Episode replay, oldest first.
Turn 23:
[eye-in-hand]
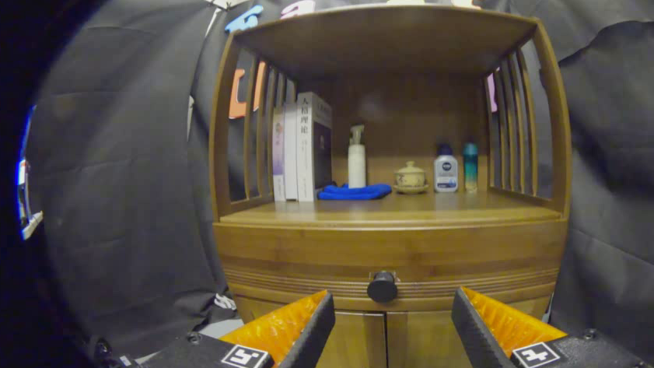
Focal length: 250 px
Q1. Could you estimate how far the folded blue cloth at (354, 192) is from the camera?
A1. About 52.8 centimeters.

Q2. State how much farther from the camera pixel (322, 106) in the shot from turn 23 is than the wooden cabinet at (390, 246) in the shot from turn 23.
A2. About 29.4 centimeters.

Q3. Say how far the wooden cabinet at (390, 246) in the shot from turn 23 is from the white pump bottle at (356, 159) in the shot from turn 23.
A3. About 35.9 centimeters.

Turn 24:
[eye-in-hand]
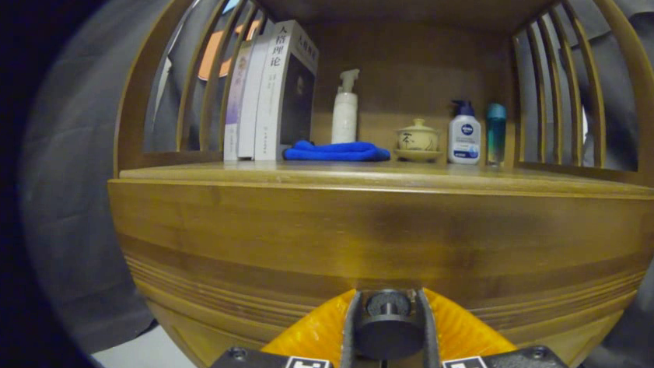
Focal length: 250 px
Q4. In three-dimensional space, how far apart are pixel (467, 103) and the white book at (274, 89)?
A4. About 33.9 centimeters.

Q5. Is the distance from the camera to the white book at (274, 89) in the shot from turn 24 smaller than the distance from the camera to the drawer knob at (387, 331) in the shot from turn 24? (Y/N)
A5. N.

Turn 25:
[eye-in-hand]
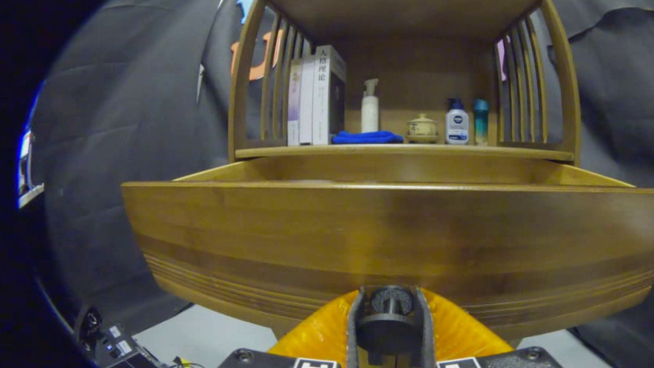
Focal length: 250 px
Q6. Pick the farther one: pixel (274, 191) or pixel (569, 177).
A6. Pixel (569, 177).

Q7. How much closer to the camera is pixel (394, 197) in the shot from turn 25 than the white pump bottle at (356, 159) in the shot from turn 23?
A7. 49.4 centimeters.

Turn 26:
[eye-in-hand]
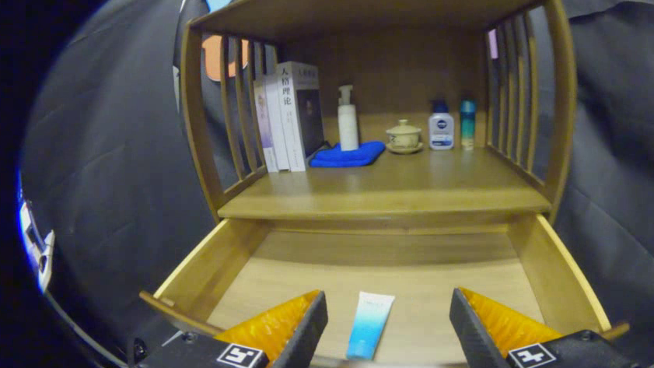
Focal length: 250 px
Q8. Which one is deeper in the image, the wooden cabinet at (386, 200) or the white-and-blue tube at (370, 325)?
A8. The wooden cabinet.

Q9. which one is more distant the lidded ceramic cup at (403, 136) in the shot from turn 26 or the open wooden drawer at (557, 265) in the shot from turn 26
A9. The lidded ceramic cup.

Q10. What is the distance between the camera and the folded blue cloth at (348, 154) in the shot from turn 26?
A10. About 52.8 centimeters.

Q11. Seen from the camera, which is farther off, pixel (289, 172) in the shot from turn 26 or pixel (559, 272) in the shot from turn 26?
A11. Pixel (289, 172) in the shot from turn 26.

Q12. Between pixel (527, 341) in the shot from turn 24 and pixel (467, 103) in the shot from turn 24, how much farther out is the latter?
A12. About 28.4 centimeters.

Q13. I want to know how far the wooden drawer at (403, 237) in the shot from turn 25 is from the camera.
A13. About 12.6 centimeters.

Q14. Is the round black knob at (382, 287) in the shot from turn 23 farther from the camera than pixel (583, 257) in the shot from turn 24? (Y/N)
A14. Y.

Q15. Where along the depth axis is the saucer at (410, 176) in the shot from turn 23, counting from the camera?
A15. About 55.1 centimeters.

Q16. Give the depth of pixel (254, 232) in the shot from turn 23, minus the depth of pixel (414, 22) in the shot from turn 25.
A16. -12.1 centimeters.

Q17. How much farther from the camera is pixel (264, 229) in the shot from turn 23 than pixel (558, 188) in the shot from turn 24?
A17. 25.1 centimeters.

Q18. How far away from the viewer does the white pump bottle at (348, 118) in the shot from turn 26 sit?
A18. About 58.2 centimeters.

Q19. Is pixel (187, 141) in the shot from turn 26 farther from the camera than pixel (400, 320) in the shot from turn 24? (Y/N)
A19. Y.

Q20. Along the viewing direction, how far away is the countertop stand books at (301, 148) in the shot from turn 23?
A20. About 53.3 centimeters.

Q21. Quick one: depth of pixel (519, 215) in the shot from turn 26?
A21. About 30.6 centimeters.

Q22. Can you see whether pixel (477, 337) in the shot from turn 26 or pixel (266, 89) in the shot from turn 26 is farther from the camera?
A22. Pixel (266, 89) in the shot from turn 26.

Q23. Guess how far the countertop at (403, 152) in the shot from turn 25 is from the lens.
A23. About 31.1 centimeters.

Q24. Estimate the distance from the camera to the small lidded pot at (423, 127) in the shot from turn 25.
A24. About 54.4 centimeters.

